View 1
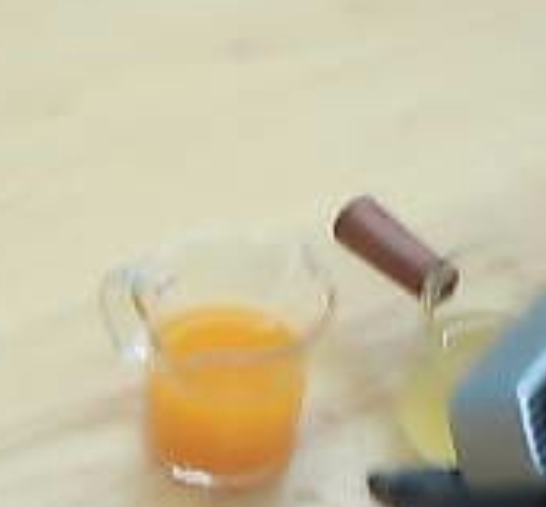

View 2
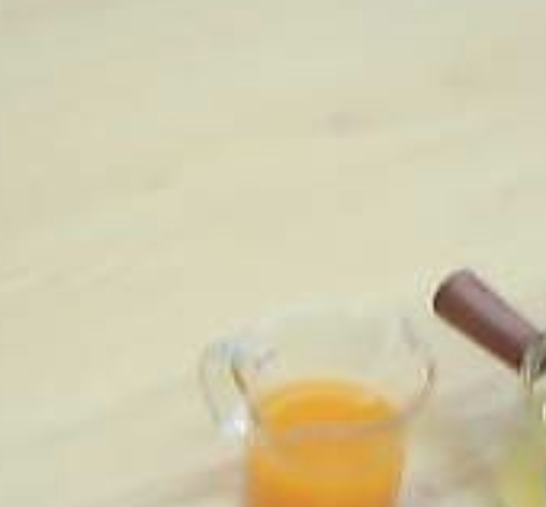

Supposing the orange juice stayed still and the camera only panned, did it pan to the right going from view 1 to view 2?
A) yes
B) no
B) no
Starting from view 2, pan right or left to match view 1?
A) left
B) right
B) right
